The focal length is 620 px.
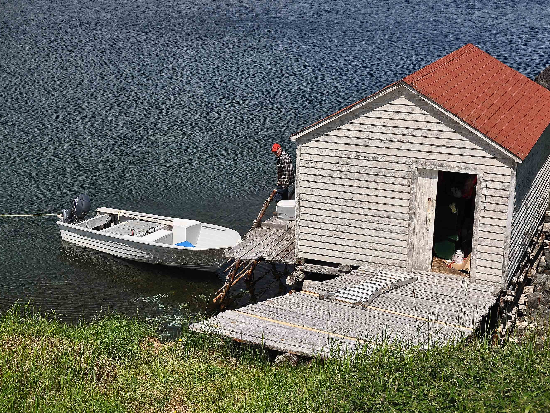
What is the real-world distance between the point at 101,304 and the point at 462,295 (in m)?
9.15

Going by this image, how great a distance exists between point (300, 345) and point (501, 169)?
562 centimetres

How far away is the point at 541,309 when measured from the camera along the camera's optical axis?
12.8m

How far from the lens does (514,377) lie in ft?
23.4

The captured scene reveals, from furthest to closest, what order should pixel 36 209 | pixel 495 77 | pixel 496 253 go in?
pixel 36 209 → pixel 495 77 → pixel 496 253

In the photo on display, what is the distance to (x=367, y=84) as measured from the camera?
34396 millimetres

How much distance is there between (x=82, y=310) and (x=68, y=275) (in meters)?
2.35

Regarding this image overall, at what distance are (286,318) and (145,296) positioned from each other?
22.4ft

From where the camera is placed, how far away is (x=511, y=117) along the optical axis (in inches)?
554

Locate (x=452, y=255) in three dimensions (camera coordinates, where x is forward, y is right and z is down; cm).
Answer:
(1465, 413, 113)

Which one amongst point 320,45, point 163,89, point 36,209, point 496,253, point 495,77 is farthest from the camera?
point 320,45

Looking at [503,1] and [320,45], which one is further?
[503,1]

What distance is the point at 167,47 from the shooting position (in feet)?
141

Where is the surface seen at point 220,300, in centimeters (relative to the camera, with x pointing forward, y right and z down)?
(1632, -141, 247)

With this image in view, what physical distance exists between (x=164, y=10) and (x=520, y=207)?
48867 millimetres

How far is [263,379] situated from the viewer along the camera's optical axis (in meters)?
9.17

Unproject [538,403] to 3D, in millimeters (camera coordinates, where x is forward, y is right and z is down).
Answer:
(6567, 2743, 2047)

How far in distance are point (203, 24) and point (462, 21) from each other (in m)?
20.7

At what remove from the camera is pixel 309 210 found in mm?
14457

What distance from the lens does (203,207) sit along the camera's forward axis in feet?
71.4

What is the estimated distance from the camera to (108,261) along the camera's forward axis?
18.8 meters

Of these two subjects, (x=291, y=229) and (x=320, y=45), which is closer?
(x=291, y=229)

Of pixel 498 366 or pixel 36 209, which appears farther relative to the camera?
pixel 36 209
